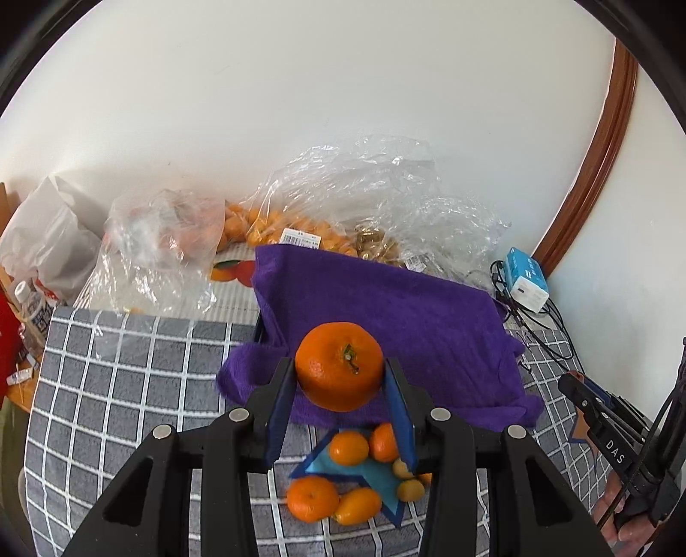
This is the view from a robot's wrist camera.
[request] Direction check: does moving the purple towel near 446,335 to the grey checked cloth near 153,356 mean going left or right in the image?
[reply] Left
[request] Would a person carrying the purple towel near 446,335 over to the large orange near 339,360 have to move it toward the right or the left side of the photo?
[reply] Left
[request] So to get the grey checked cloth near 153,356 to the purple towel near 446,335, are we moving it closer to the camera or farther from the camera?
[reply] Farther
